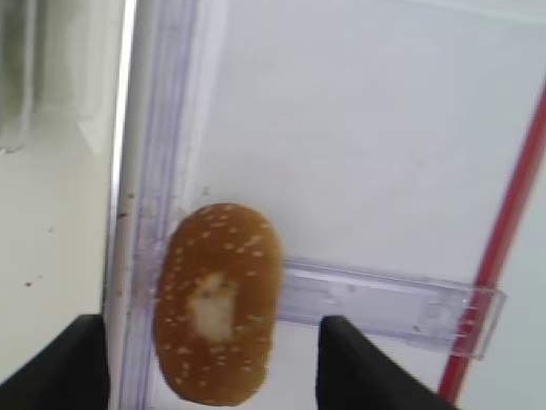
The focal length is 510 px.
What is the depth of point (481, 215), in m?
0.244
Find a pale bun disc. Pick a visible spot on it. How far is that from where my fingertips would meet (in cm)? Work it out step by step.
Where the fingertips would meet: pixel (212, 356), depth ≈ 11.9 cm
Pale bun disc: pixel (218, 288), depth ≈ 19.5 cm
Ahead = object depth - fingertip depth = 19.5 - 11.9 = 7.6 cm
Right of the fingertips ≈ 0.2 cm
Down from the fingertips ≈ -0.5 cm
Straight-line distance = √(ahead² + right² + down²) = √(7.6² + 0.2² + (-0.5)²) = 7.6 cm
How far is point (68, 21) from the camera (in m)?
0.232
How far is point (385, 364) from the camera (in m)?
0.094
